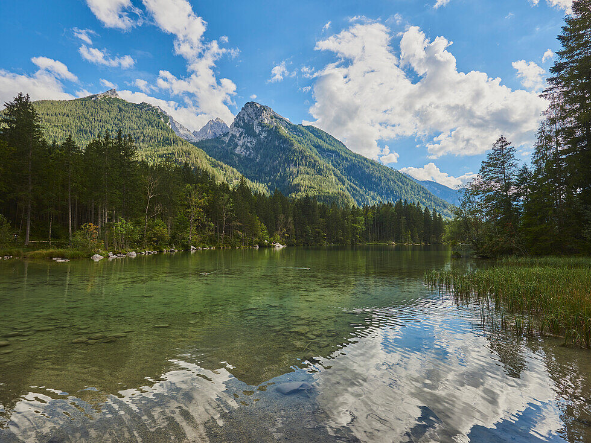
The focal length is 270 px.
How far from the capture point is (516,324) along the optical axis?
31.9ft

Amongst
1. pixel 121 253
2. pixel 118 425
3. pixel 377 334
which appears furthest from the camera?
pixel 121 253

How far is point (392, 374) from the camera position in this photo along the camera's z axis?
6457 millimetres

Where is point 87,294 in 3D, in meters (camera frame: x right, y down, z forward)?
(-11.64, 4.11, 14.93)

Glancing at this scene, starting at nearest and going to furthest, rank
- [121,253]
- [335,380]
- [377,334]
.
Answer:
[335,380] < [377,334] < [121,253]

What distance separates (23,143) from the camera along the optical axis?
43.9m

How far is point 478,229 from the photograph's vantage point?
43708mm

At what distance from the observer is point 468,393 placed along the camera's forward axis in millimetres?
5673

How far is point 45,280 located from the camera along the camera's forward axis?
1899 centimetres

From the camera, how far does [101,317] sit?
418 inches

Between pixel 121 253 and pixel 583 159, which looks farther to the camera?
pixel 121 253

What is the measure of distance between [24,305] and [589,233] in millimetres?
40121

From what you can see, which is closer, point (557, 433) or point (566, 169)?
point (557, 433)

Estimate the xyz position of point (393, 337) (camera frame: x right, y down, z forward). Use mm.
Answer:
(3259, 3852, 9209)

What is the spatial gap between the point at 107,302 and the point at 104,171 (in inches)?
1634

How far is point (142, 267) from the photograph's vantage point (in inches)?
1172

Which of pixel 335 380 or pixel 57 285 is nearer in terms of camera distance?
pixel 335 380

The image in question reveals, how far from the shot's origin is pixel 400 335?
30.7 ft

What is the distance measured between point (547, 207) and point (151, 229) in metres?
64.8

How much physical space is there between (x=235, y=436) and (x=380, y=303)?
11.5 meters

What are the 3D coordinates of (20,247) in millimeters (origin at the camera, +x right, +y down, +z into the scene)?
(-42029, 4006, 40344)

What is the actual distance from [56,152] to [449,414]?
243 ft

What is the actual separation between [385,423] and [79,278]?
79.6ft
